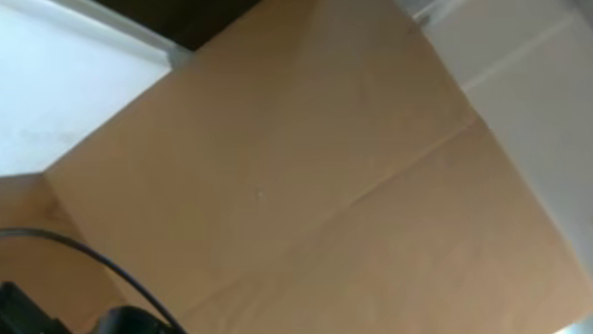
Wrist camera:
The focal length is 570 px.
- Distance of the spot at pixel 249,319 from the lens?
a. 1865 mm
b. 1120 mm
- b.
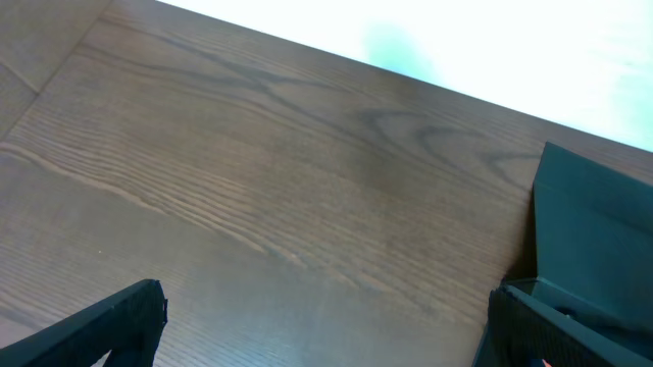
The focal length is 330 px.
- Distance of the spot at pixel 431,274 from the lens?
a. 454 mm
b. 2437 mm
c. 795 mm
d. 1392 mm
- a.
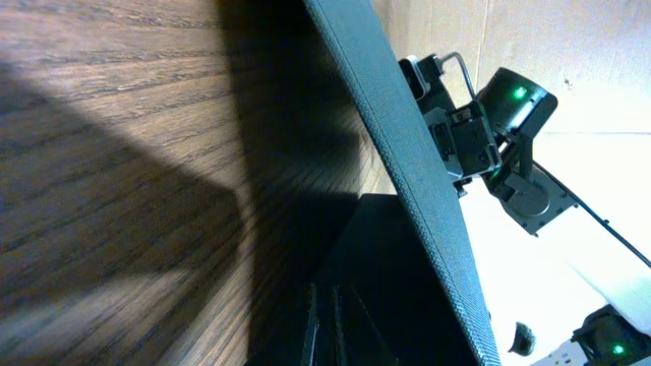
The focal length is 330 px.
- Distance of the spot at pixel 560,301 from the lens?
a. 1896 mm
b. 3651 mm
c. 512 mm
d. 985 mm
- d.
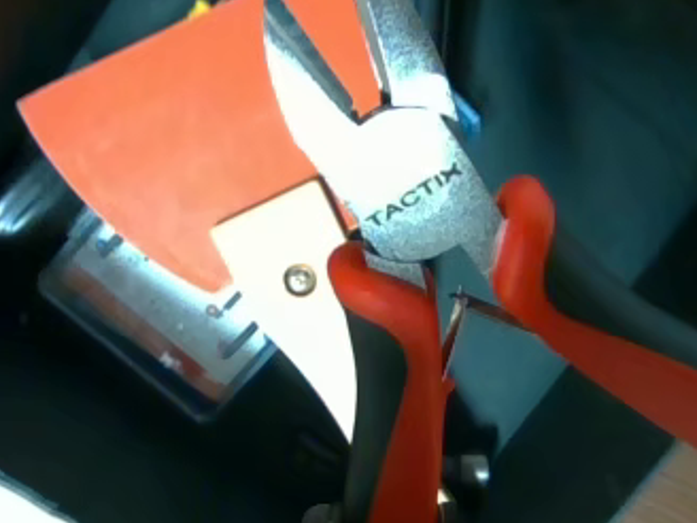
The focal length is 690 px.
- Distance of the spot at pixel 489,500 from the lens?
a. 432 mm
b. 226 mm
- b.
